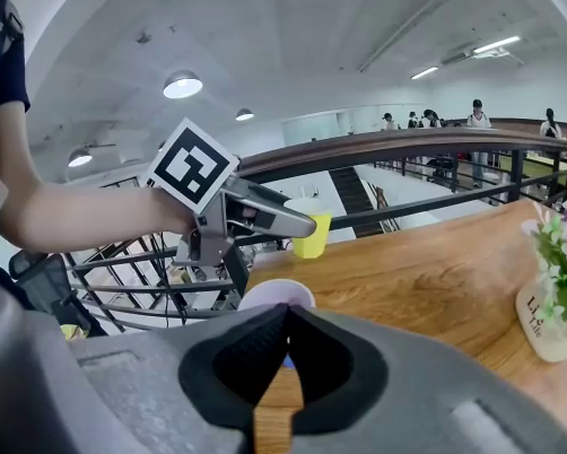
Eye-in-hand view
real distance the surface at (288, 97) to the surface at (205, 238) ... 5.7 m
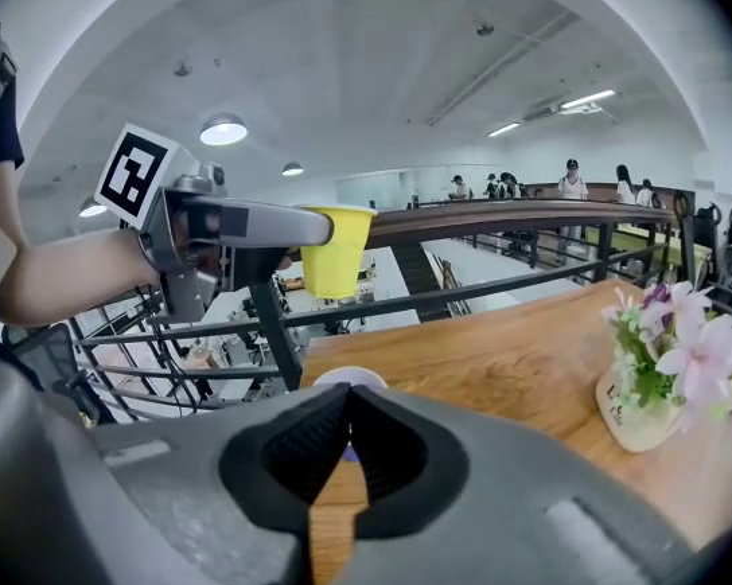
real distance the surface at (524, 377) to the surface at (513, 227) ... 0.4 m
